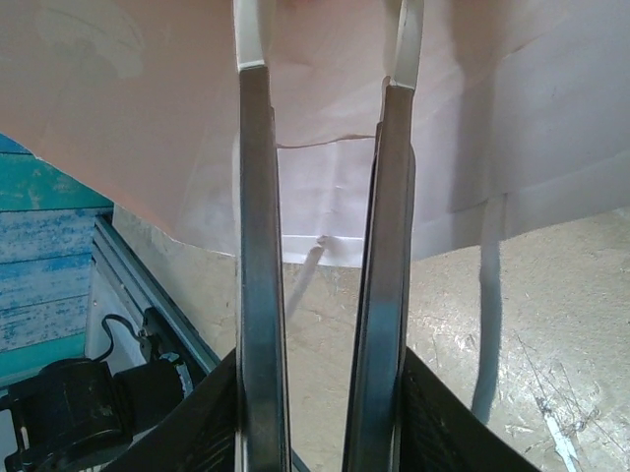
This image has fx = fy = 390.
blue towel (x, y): not found
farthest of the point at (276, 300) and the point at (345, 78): the point at (345, 78)
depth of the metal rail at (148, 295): 47.6cm
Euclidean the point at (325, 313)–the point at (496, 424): 11.9cm
